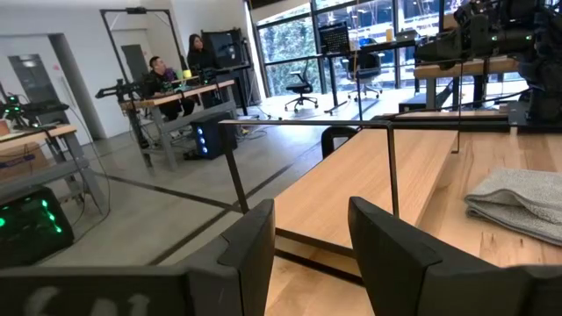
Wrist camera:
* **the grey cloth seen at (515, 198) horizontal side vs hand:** right
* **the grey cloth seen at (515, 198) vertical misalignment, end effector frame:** down: 0.106 meters
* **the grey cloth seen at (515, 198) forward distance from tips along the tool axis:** 0.213 meters
